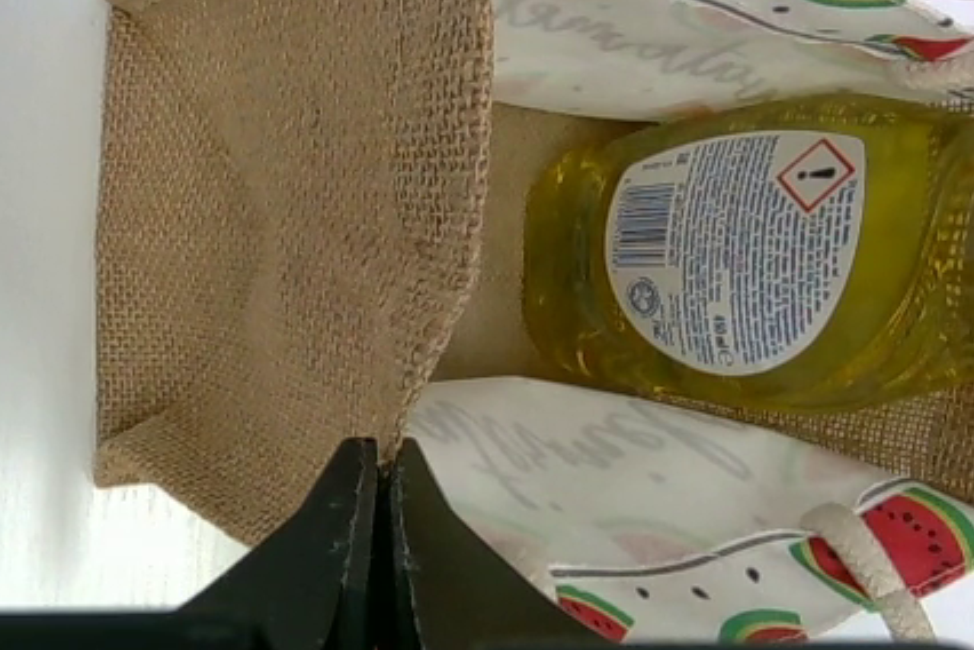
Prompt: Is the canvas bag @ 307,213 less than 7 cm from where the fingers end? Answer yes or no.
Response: Yes.

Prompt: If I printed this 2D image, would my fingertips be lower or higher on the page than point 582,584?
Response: Higher.

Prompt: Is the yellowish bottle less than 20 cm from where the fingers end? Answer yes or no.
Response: Yes.

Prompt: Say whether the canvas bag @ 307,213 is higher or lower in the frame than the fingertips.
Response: Higher.

